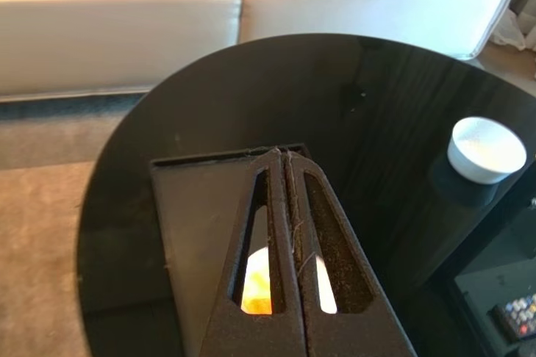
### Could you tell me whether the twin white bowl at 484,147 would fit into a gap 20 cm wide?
yes

